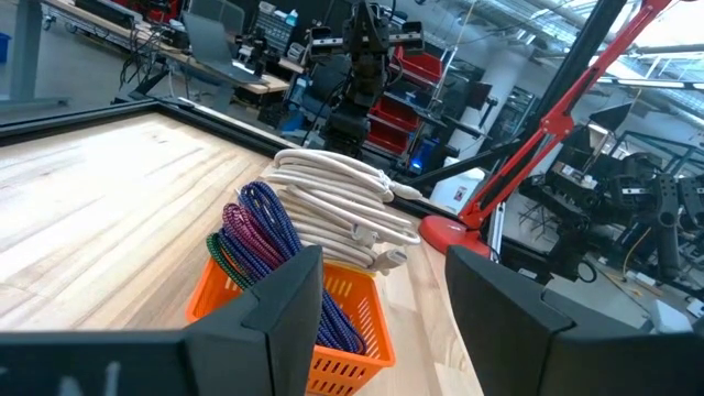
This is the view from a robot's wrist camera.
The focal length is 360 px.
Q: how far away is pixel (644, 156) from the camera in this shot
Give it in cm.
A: 71.4 cm.
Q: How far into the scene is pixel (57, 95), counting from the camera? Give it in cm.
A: 267.1 cm.
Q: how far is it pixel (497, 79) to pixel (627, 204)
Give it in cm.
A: 425.5 cm.
